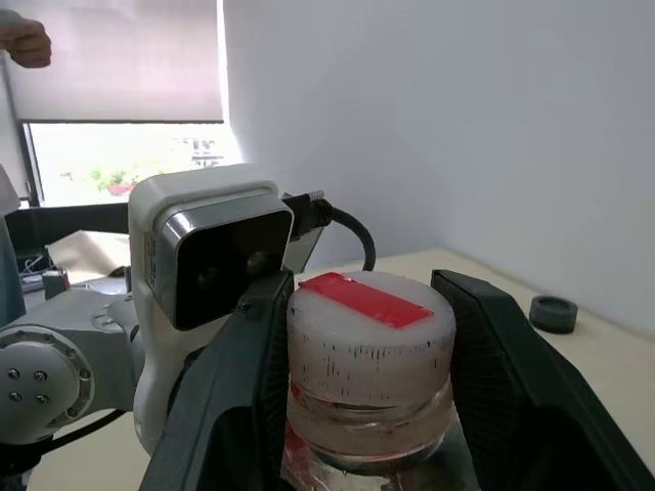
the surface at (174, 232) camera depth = 10.6 centimeters
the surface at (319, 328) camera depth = 7.9 centimeters
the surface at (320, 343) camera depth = 7.8 centimeters
